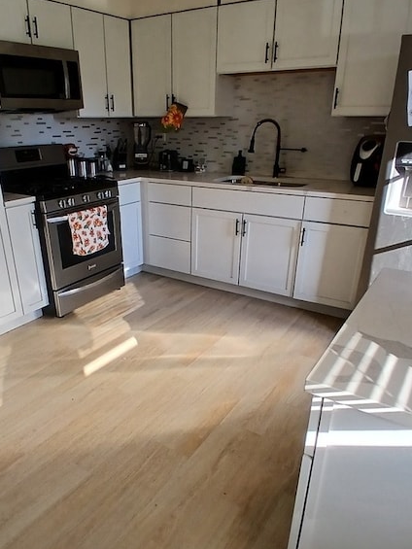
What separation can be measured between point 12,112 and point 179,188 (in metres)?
1.40

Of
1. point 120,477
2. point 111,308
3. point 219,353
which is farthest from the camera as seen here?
point 111,308

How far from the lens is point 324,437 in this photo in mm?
985

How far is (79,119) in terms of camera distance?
3.80 metres

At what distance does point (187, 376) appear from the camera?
8.07 feet

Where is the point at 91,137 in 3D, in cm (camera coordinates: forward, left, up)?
(396, 106, 125)

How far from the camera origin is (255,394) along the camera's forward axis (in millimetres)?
2312

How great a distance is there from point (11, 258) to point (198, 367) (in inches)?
56.7

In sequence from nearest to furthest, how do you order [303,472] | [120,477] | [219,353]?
[303,472]
[120,477]
[219,353]

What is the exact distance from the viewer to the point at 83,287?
323 cm

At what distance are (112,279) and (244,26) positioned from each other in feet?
7.02

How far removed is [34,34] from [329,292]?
277cm

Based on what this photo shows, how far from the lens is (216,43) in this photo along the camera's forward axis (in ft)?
11.4

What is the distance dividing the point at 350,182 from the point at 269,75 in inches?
43.4

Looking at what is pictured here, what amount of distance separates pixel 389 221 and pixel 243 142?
164 cm

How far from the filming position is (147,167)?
14.1 feet

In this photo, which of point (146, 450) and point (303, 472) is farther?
point (146, 450)

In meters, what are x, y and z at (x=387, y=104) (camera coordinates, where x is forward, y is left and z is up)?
(2.95, -1.15, 1.08)

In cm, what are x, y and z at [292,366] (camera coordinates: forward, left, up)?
(260, -52, -56)

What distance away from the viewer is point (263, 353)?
274 centimetres

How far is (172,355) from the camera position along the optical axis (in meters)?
2.67

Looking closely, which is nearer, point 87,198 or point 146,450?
point 146,450
